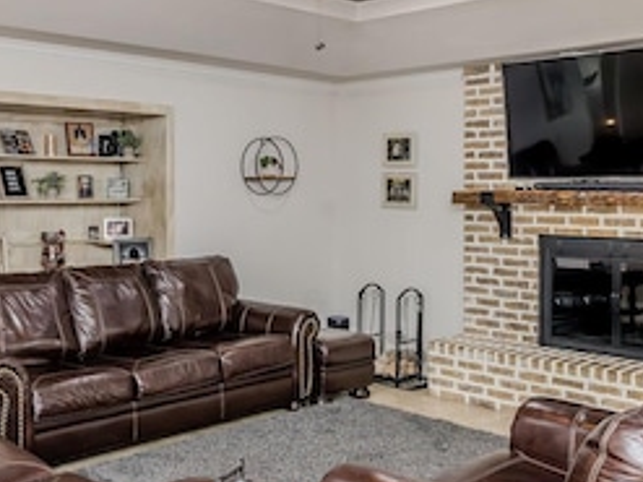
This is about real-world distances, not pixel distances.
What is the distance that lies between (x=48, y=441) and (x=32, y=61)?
8.29 ft

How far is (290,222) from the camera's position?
7202 mm

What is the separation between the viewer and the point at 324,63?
6518 mm

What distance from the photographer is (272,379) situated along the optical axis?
17.7 feet

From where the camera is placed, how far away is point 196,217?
6.44 metres

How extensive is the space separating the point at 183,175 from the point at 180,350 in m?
1.73

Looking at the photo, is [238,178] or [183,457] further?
[238,178]

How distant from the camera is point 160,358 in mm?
4835

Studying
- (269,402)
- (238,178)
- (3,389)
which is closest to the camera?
(3,389)

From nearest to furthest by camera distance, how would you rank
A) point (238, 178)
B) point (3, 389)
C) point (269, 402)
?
point (3, 389), point (269, 402), point (238, 178)

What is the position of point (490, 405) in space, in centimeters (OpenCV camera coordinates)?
(112, 112, 599)

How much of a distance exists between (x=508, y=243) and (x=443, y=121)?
3.64 ft

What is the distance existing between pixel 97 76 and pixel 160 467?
9.14 feet

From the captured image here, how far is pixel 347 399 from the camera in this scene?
586 cm

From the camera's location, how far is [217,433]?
4.98 meters

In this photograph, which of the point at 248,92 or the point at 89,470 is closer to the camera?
the point at 89,470

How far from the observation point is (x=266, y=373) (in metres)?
5.34

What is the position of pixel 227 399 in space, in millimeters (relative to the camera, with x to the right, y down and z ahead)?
(-593, 968, 5102)

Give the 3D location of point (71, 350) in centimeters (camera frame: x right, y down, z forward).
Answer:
(-152, 66, 488)

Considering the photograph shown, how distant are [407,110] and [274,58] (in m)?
1.42

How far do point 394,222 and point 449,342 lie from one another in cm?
132

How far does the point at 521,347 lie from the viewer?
6.27 metres

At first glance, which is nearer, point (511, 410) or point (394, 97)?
point (511, 410)
